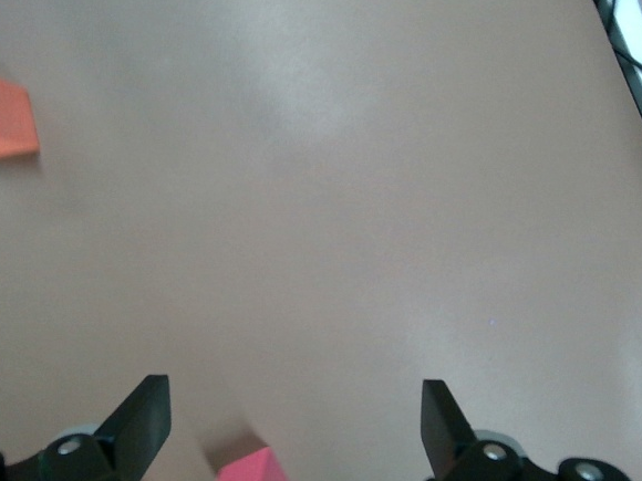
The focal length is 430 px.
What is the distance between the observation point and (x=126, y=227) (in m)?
0.46

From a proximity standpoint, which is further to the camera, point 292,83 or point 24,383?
point 24,383

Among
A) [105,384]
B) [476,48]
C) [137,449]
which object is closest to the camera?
[137,449]

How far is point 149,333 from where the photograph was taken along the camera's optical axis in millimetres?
465

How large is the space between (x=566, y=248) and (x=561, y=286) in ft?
0.14

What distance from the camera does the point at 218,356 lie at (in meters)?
0.46

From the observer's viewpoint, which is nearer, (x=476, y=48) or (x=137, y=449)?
(x=137, y=449)

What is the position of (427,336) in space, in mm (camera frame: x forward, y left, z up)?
(456, -114, -103)

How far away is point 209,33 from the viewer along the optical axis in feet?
1.45

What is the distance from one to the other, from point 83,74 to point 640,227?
60.6 centimetres

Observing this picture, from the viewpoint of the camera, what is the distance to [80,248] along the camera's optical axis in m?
0.46

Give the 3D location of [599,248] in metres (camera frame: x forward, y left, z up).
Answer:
(0.444, -0.292, -0.008)

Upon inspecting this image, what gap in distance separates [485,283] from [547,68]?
231 millimetres

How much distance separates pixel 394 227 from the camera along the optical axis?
17.69 inches

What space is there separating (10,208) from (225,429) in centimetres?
33.5

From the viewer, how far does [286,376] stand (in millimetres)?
464

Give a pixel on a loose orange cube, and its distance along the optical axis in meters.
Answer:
[0,113], 0.409 meters

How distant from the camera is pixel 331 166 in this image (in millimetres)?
448
